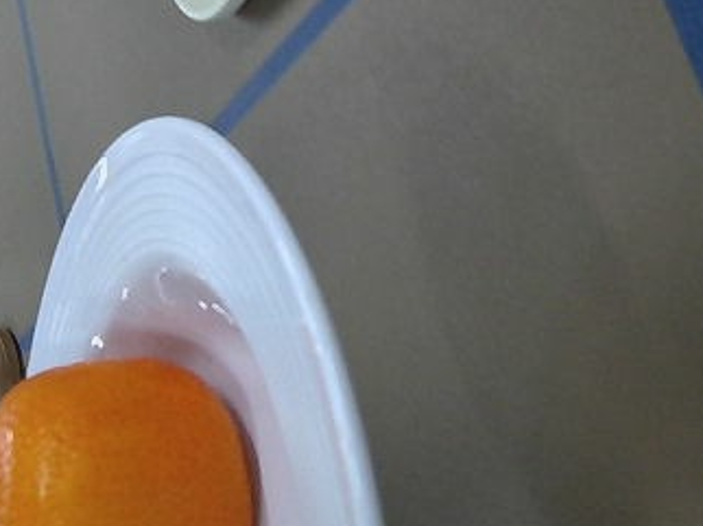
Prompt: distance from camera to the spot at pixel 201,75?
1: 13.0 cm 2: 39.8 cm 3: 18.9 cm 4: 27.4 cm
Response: 2

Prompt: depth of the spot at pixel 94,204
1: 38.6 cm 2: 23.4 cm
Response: 2

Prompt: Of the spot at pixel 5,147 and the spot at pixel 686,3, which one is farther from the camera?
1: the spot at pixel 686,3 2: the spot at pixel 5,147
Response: 2

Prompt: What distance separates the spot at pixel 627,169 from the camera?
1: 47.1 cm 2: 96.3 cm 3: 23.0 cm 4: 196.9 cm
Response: 3

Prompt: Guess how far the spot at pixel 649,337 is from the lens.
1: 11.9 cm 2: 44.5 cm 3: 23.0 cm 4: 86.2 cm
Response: 3

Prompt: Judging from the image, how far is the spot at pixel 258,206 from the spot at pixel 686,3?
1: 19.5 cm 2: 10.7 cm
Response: 2

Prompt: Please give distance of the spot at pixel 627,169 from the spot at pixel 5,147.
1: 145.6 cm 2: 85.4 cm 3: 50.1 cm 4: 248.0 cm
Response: 3

